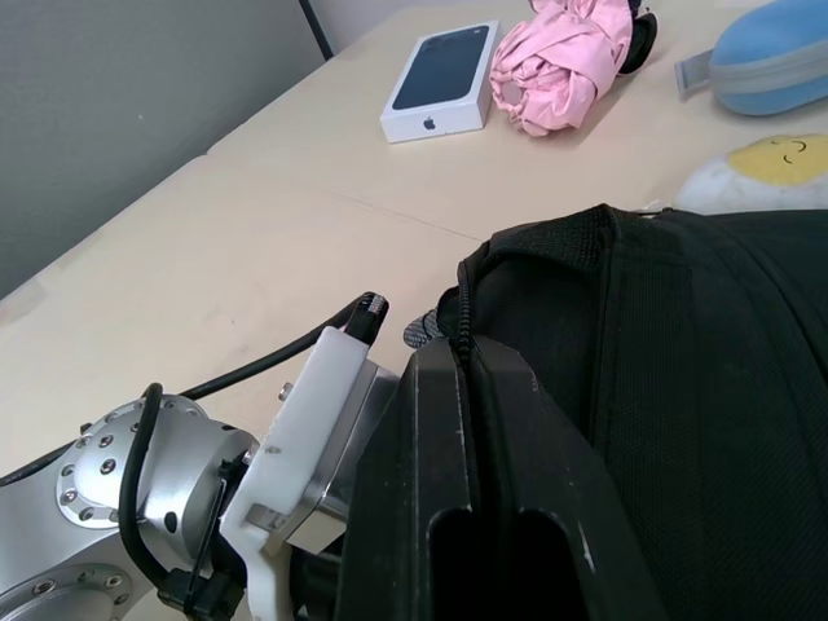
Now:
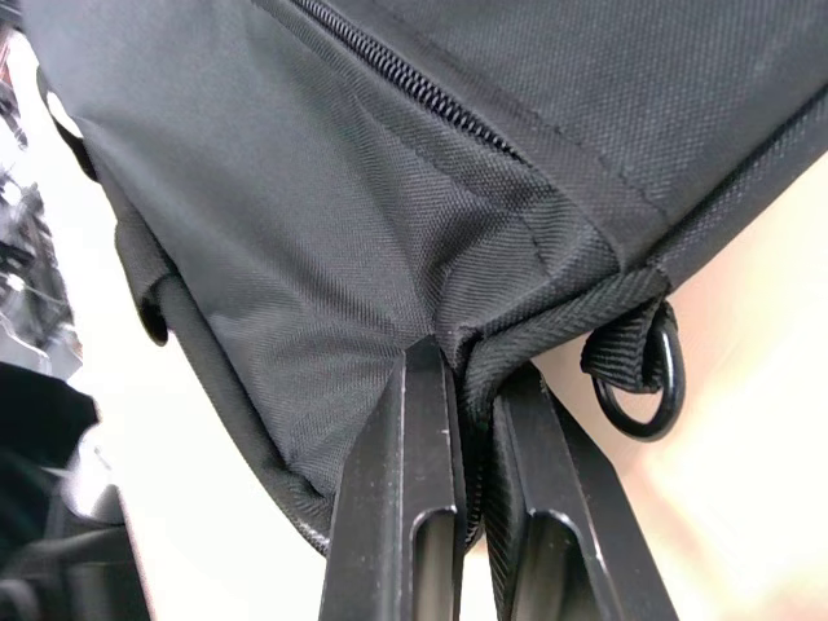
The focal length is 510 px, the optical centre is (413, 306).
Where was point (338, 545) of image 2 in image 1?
on the gripper
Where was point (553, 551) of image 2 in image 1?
on the gripper
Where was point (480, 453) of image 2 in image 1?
on the gripper
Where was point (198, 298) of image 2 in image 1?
out of view
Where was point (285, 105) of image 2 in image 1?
out of view
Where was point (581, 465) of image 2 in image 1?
on the gripper
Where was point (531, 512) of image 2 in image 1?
on the gripper
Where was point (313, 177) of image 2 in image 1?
out of view
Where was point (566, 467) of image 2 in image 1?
on the gripper
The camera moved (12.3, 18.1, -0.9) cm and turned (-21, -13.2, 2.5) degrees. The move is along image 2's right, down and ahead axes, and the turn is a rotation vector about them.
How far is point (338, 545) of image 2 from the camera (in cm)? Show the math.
Match in image 1: it moves with the camera, so can't triangulate
Estimated depth ~ 5.7 cm
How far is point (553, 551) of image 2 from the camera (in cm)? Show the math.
Match in image 1: it moves with the camera, so can't triangulate
Estimated depth ~ 6.0 cm
